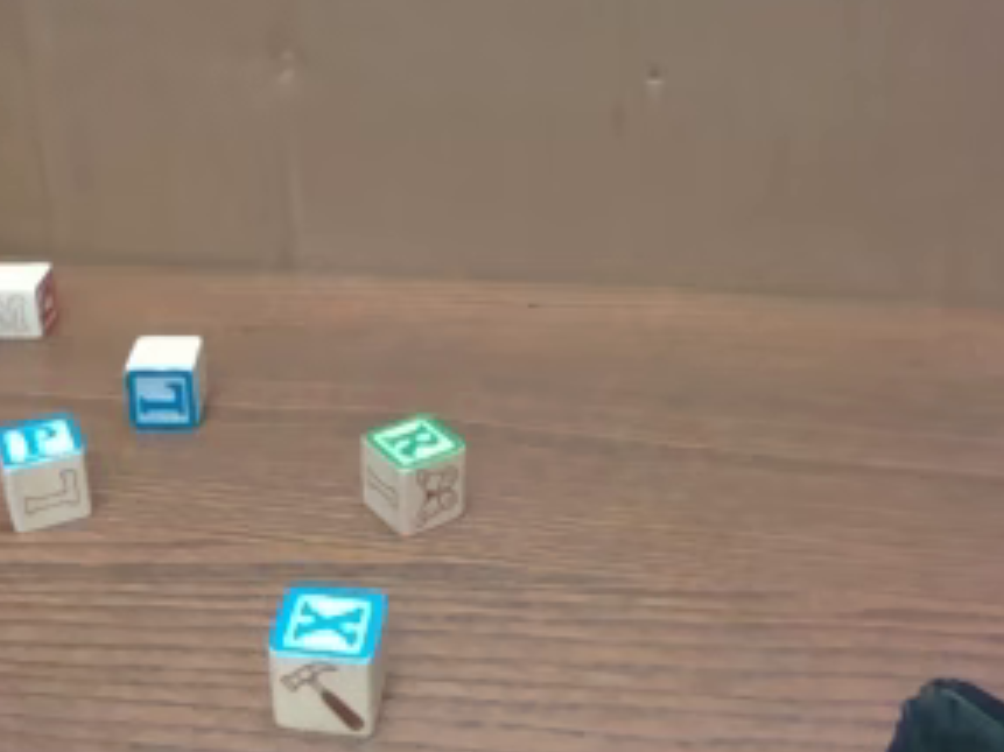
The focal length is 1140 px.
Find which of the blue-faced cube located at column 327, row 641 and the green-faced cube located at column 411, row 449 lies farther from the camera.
the green-faced cube
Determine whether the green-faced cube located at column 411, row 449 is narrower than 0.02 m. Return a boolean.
false
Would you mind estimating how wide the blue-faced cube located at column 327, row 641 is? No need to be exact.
3 cm
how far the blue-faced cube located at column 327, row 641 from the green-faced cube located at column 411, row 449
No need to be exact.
11 cm
